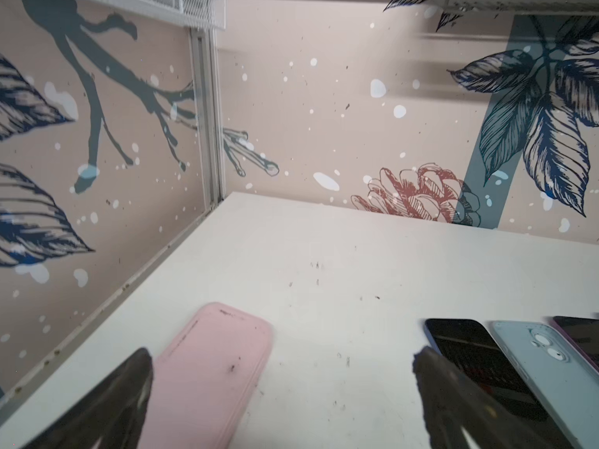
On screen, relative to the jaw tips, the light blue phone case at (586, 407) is lower.
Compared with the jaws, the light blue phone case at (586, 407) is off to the right.
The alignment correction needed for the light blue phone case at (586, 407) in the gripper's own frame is 0.29 metres right and 0.18 metres down.
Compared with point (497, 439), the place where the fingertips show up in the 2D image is higher.
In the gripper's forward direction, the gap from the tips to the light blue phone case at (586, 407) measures 0.08 metres.
